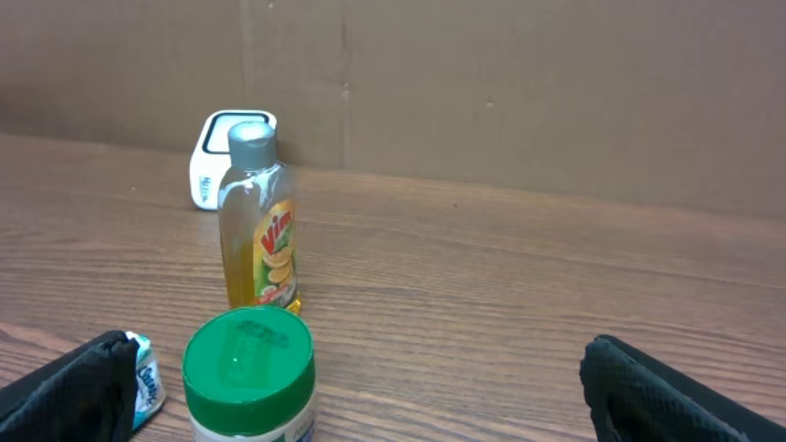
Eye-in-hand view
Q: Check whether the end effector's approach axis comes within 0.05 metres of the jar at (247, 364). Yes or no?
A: no
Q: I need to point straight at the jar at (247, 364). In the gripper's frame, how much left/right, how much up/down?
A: Aligning the claw with the jar at (247, 364) in the end effector's frame takes 0.060 metres left and 0.093 metres down.
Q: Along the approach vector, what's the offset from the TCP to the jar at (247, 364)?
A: The forward offset of the jar at (247, 364) from the gripper's fingertips along the tool axis is 0.088 metres.
